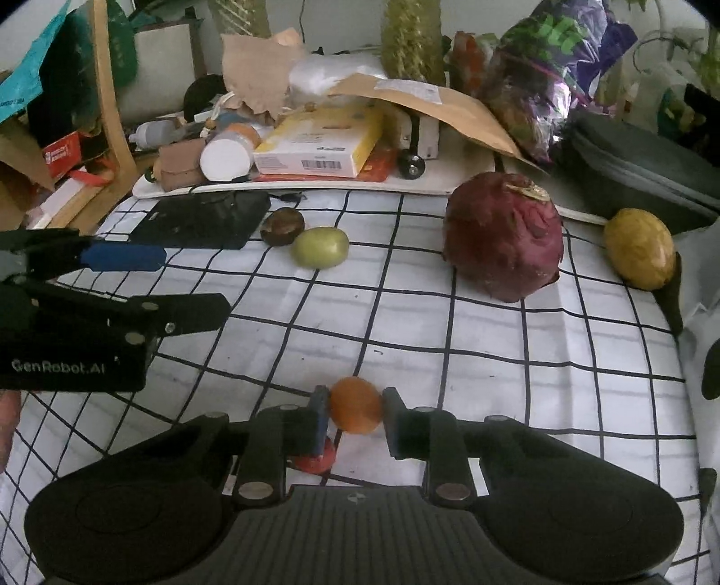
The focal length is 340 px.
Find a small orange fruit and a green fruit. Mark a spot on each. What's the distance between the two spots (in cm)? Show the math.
Small orange fruit: pixel (356, 401), depth ≈ 13.7 cm
Green fruit: pixel (321, 248), depth ≈ 21.6 cm
Difference across the image ≈ 8.2 cm
Depth difference = 21.6 - 13.7 = 7.9 cm
Total distance = sqrt(difference across the image^2 + depth difference^2) = sqrt(8.2^2 + 7.9^2) = 11.4 cm
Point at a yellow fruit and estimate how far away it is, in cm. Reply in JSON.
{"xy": [638, 242], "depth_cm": 16.7}
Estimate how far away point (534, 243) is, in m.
0.154
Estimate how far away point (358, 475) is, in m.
0.147
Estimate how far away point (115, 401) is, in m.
0.182
